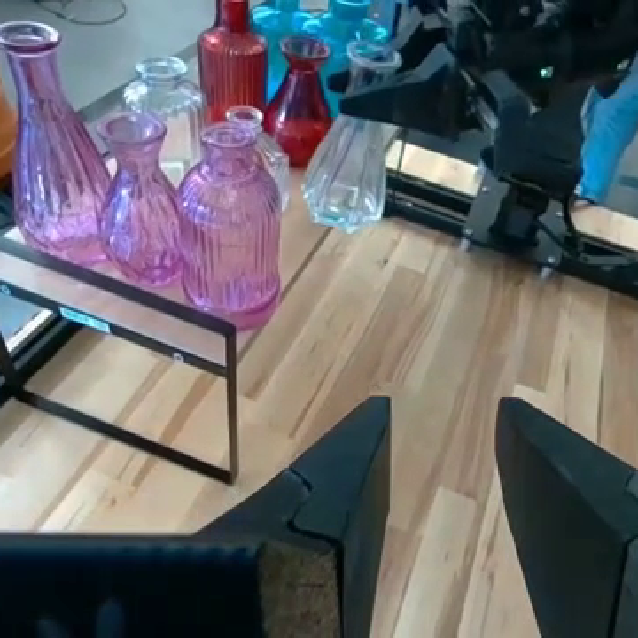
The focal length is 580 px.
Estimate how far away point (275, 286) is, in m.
0.386
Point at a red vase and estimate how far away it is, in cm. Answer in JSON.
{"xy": [298, 114], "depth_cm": 50.4}
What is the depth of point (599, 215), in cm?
83.2
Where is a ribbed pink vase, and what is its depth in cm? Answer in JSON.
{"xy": [227, 188], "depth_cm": 32.6}
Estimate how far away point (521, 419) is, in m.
0.093
